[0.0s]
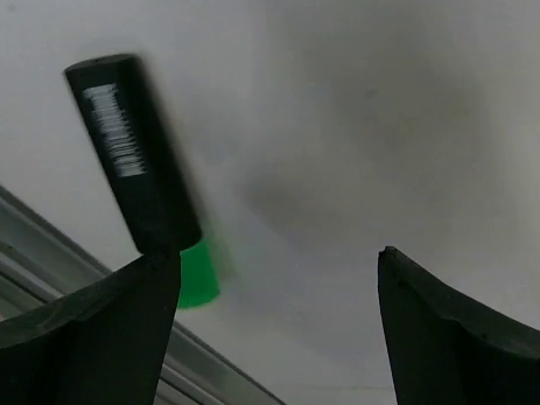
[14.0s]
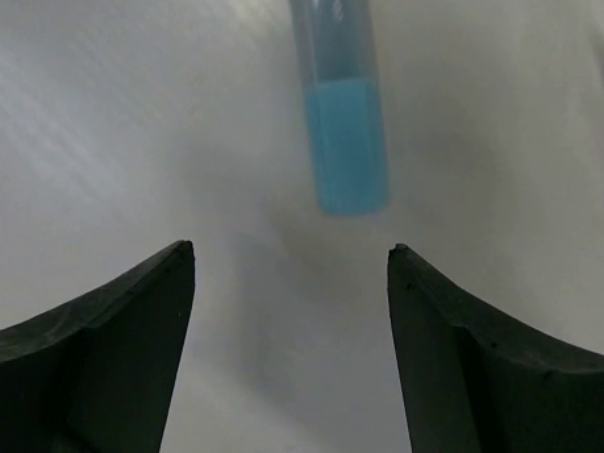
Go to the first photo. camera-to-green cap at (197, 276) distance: 19.5 centimetres
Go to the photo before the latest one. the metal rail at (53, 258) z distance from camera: 21.3 centimetres
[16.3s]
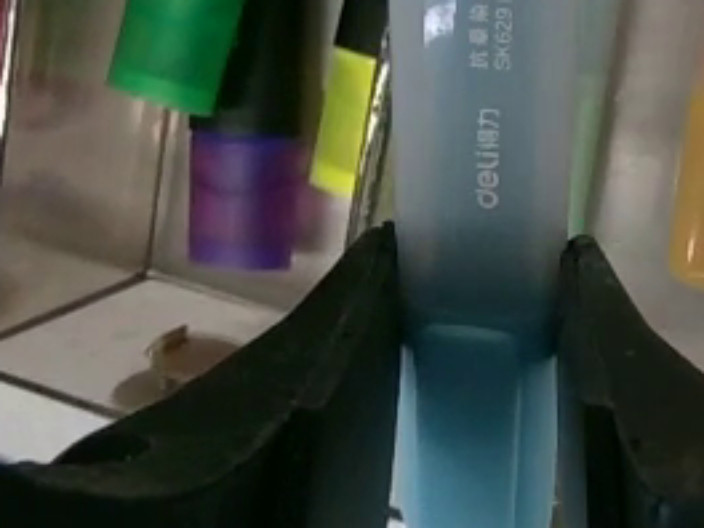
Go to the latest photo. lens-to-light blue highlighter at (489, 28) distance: 12.2 centimetres
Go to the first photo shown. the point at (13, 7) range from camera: 14.6 centimetres
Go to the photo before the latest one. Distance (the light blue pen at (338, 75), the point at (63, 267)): 12.3 centimetres
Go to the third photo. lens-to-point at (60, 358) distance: 24.0 centimetres
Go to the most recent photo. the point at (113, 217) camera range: 28.5 centimetres
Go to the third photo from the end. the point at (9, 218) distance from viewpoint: 19.9 centimetres
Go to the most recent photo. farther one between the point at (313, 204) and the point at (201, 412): the point at (313, 204)
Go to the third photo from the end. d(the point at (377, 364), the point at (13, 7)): 22.5 centimetres
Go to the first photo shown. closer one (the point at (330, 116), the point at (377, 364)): the point at (330, 116)
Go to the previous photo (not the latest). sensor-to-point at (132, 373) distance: 10.2 centimetres
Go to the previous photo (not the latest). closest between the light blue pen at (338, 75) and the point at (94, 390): the point at (94, 390)
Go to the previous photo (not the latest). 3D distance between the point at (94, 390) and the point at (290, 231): 10.9 centimetres
